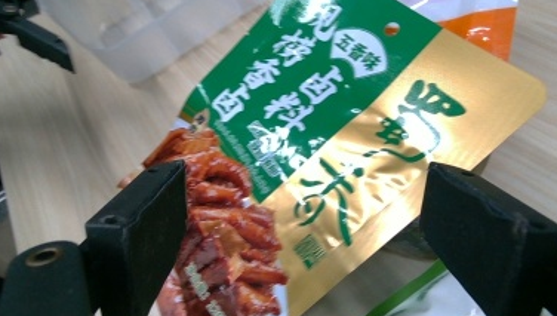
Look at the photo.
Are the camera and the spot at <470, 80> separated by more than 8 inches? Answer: no
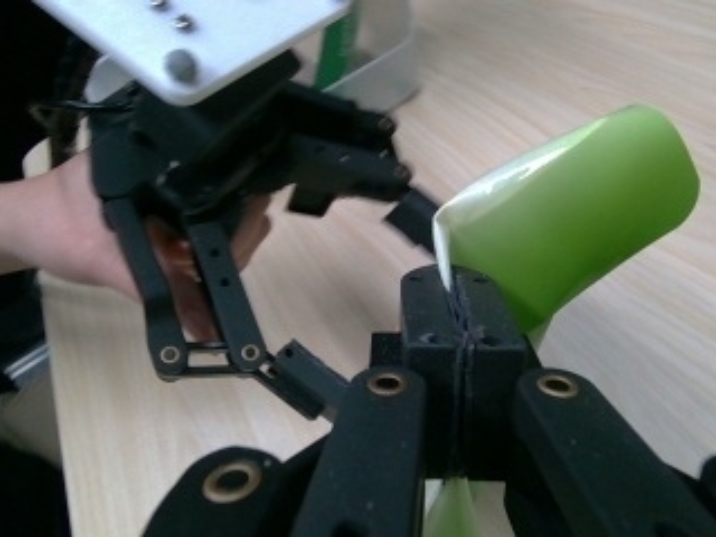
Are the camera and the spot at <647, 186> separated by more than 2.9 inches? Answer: yes
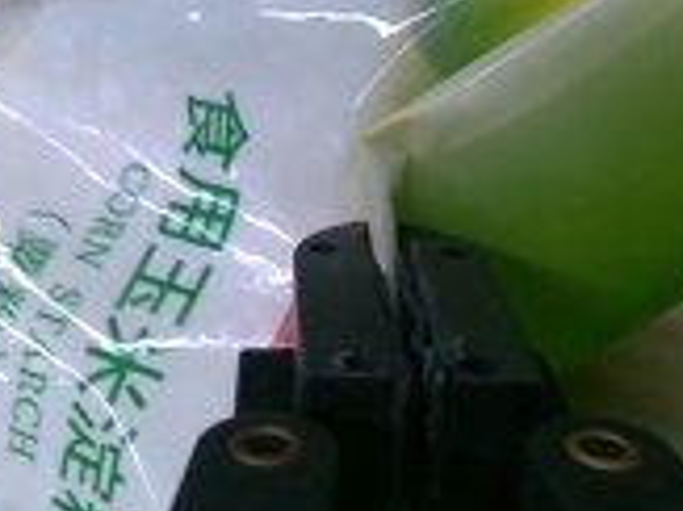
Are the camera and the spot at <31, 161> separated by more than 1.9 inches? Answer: yes
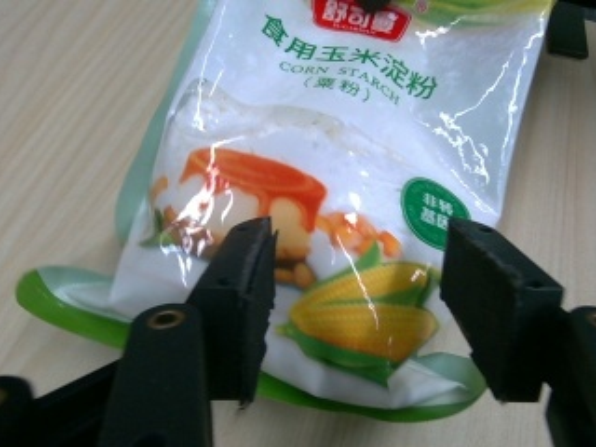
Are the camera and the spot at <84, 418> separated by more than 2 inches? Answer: yes
